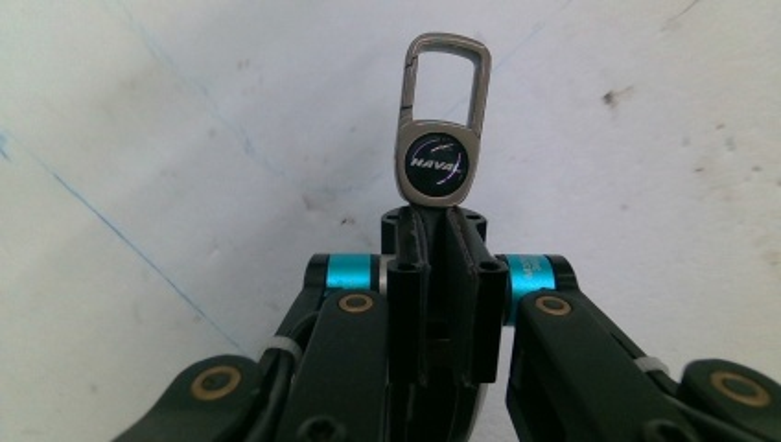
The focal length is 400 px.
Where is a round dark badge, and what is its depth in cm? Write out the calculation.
Location: (435, 161)
Opposite edges: (437, 133), (437, 196)
Span in pixels = 196 - 133 = 63 px
Actual span ≈ 1.5 cm
Distance from the camera = focal length × actual span / span in pixels = 400 × 1.5 / 63 = 9.5 cm
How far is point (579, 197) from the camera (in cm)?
16.0
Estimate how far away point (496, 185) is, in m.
0.155
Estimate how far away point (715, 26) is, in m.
0.165
